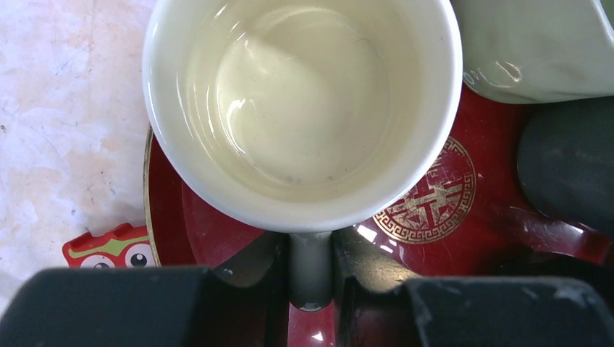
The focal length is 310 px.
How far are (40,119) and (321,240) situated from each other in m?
0.166

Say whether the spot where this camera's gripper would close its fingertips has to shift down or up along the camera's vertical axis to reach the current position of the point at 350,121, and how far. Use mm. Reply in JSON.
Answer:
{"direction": "up", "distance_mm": 42}

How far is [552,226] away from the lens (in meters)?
0.204

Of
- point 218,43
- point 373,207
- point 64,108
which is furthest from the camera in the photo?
point 64,108

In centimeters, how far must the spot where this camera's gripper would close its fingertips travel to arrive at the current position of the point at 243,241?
5.5

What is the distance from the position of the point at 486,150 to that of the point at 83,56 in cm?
23.5

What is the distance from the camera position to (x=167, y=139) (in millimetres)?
96

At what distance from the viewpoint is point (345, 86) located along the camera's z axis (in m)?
0.133

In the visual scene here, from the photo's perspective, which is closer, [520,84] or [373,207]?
[373,207]

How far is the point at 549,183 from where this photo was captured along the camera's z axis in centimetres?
16.8

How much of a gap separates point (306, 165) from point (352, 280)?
0.229 feet

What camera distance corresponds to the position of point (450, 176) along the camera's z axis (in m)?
0.191

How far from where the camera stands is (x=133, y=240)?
0.160 m

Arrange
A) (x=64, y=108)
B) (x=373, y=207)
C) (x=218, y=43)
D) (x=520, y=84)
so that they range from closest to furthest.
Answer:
1. (x=373, y=207)
2. (x=218, y=43)
3. (x=520, y=84)
4. (x=64, y=108)

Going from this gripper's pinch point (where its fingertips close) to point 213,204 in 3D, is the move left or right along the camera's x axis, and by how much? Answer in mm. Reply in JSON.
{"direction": "left", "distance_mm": 30}

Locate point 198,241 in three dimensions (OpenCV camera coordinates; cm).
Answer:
(-6.4, 3.8, 17.7)

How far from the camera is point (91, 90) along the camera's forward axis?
16.5 cm

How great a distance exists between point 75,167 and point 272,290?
0.511ft

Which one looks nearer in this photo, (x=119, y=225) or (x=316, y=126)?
(x=316, y=126)

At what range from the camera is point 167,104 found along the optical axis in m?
0.098

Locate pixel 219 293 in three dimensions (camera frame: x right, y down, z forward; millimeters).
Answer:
(-13, 16, 42)

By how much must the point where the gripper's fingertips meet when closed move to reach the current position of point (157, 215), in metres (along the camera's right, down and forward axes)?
(-0.077, 0.001, 0.005)

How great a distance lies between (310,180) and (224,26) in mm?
69

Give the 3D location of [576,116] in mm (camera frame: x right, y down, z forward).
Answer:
(131, -28, 153)

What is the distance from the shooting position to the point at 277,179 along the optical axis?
133 millimetres

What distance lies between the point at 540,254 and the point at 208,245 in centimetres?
20.4

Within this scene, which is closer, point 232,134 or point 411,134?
point 411,134
